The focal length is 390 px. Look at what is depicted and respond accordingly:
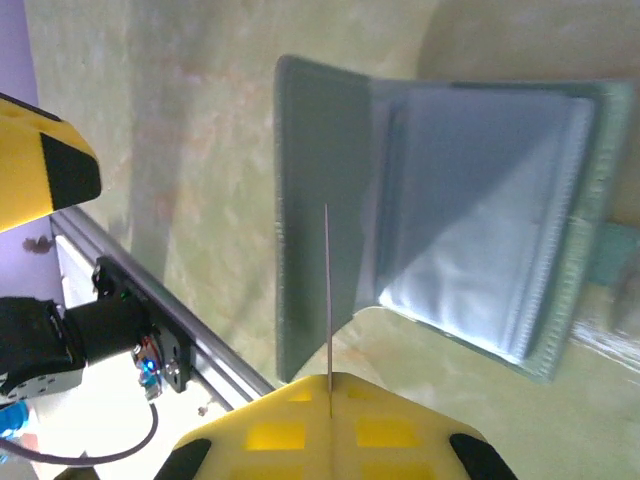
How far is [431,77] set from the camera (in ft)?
0.499

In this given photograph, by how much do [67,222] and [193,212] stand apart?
0.372m

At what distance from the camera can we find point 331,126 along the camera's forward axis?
12.3 centimetres

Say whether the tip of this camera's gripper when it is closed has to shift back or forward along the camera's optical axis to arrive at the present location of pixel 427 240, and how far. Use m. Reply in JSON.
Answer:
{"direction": "forward", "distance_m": 0.067}

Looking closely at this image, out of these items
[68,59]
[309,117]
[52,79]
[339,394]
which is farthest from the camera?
[52,79]

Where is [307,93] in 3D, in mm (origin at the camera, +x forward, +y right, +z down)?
(109, -4, -41)

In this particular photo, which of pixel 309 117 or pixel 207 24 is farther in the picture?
pixel 207 24

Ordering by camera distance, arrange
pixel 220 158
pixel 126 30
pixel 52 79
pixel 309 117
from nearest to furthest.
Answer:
pixel 309 117, pixel 220 158, pixel 126 30, pixel 52 79

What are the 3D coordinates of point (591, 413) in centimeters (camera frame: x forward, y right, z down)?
(13.9, 9.7, 6.2)

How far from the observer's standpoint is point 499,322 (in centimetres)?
14.9

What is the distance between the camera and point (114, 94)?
0.355m

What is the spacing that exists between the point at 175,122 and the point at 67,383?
258mm

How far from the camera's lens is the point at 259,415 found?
7.1cm

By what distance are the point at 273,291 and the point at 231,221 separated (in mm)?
58

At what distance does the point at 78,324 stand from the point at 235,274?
0.640ft

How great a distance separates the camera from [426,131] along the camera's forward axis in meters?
0.150

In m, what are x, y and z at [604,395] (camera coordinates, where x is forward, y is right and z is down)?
(0.135, 0.099, 0.054)

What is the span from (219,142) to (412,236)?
0.510 feet

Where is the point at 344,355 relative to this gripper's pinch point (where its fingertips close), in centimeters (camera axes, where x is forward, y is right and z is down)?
(12.8, 1.1, 2.9)

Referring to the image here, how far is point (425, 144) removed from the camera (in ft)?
0.498

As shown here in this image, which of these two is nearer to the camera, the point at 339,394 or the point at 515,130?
the point at 339,394

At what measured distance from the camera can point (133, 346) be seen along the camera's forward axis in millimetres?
405

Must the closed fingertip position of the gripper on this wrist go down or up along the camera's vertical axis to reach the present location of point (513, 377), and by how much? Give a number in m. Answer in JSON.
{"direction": "down", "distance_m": 0.019}

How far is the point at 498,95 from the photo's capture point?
5.20 inches

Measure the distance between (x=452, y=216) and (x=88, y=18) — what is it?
392 mm

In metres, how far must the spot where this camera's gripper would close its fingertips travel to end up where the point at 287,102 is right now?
0.075

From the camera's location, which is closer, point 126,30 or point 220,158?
point 220,158
